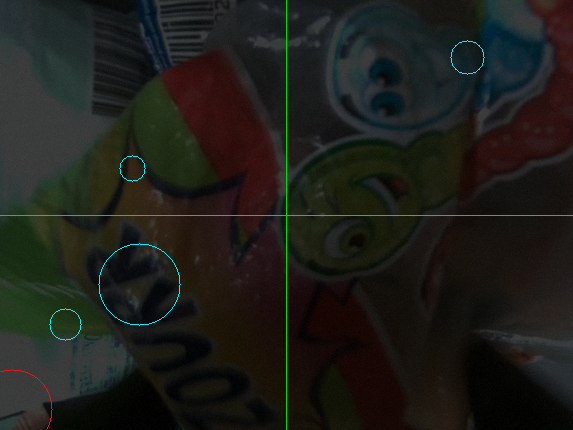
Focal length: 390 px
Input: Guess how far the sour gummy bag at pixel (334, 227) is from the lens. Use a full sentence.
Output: The range from the camera to the sour gummy bag at pixel (334, 227) is 5.6 cm.
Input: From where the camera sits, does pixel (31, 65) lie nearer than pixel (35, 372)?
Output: yes
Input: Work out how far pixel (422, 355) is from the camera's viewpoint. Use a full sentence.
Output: From where the picture was taken, pixel (422, 355) is about 6.2 cm away.
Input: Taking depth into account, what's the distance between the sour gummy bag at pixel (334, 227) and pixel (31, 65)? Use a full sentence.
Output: Taking depth into account, the sour gummy bag at pixel (334, 227) and pixel (31, 65) are 6.8 cm apart.
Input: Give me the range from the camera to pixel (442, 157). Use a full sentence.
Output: The estimated depth of pixel (442, 157) from the camera is 5.8 cm.
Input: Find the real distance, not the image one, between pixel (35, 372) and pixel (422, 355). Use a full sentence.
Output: Pixel (35, 372) and pixel (422, 355) sit about 9.8 cm from each other.
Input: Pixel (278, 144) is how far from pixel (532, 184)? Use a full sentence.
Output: The distance separating pixel (532, 184) and pixel (278, 144) is roughly 5.2 cm.
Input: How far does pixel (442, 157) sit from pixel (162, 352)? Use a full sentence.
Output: Pixel (442, 157) lies at a distance from pixel (162, 352) of about 5.2 cm.
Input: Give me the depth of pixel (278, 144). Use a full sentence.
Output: Pixel (278, 144) is at a depth of 5.6 cm.
